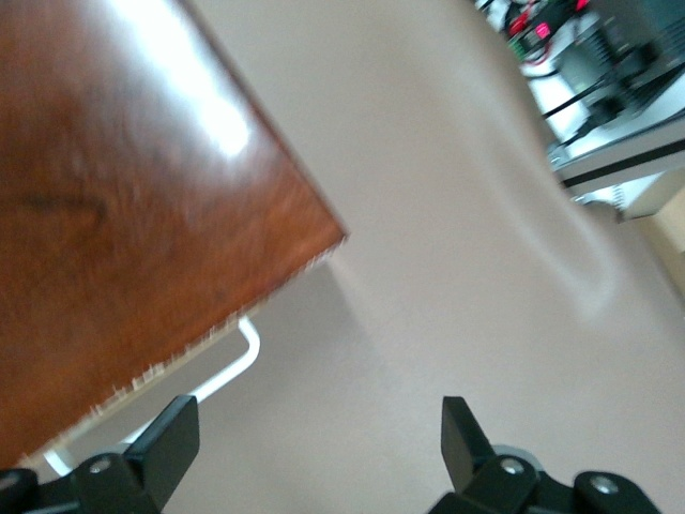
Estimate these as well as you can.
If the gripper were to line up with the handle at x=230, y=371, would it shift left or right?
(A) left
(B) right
A
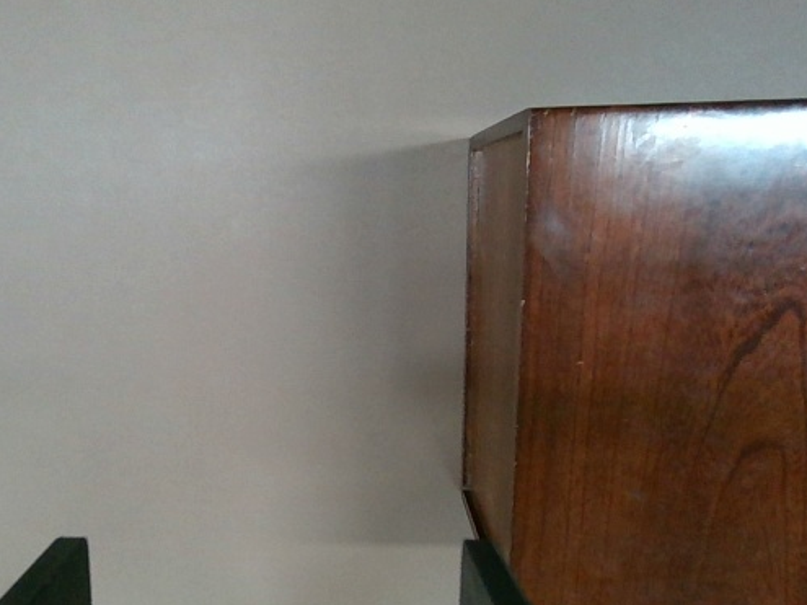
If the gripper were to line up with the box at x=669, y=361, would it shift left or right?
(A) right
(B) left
A
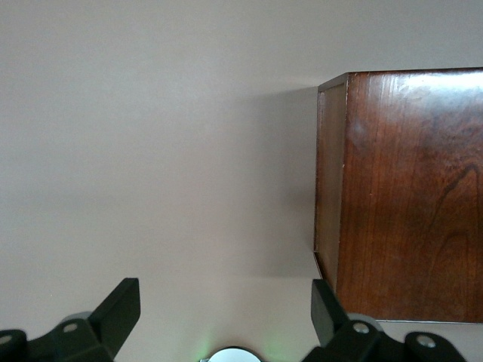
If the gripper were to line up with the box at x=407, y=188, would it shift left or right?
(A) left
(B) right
B
